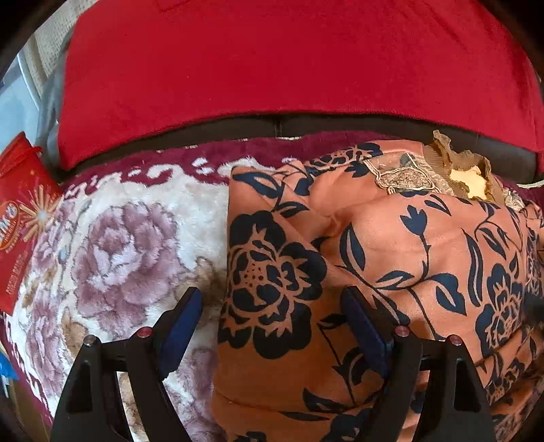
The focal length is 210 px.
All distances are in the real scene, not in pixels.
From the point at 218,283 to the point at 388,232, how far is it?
0.364ft

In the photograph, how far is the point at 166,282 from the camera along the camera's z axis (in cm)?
12.8

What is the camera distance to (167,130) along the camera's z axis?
246 millimetres

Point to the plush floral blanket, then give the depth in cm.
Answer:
[119,245], 14.1 cm

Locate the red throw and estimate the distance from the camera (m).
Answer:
[272,68], 0.197 m

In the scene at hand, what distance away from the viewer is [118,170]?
19.5 cm

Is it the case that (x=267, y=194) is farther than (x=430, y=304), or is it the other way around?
(x=267, y=194)

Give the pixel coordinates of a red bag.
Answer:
[20,218]

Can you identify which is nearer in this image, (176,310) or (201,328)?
(176,310)

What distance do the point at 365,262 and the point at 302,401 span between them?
84 millimetres

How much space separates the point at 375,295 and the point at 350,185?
0.082 metres

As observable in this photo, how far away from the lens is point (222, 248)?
0.140 m

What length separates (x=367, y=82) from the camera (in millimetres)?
187

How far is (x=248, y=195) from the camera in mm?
136

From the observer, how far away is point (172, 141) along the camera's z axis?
251 millimetres

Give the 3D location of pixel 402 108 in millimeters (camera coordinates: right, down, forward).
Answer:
(172, -165, 196)

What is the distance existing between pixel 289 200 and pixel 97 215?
0.185 metres

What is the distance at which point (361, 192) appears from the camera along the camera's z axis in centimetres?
13.9

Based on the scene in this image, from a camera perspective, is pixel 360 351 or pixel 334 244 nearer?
pixel 360 351

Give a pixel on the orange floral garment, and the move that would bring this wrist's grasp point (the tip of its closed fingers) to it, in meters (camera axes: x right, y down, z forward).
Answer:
[374, 272], offset (0.060, -0.013, -0.021)

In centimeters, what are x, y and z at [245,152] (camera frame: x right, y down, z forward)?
(-2.4, -7.8, 18.8)
